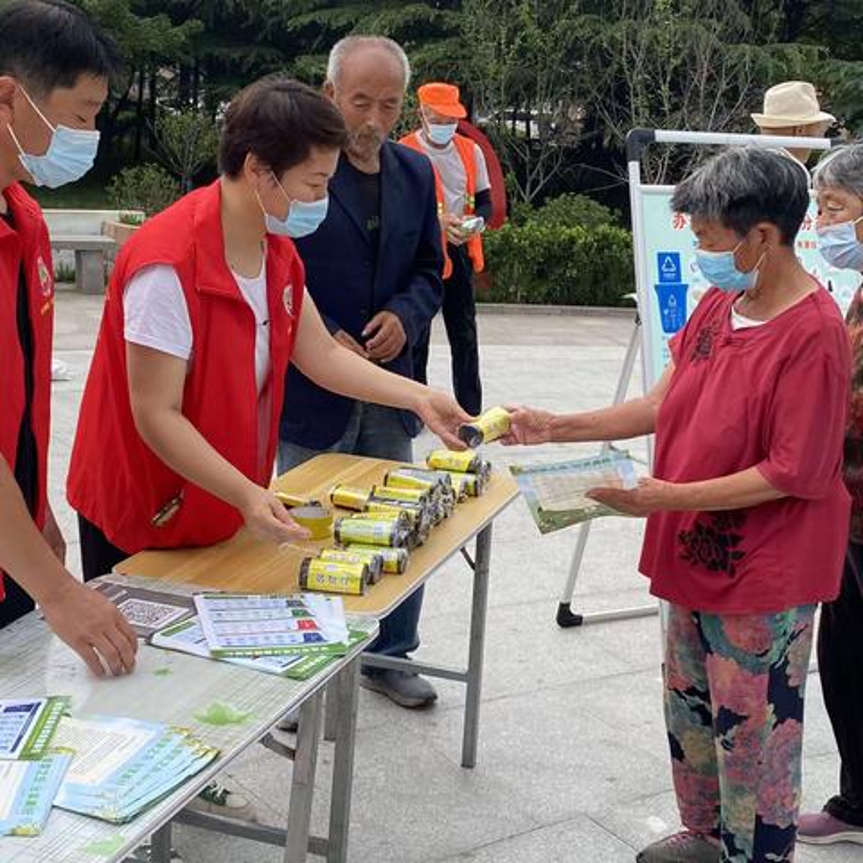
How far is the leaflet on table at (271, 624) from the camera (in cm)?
196.9
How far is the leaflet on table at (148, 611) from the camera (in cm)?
202.1
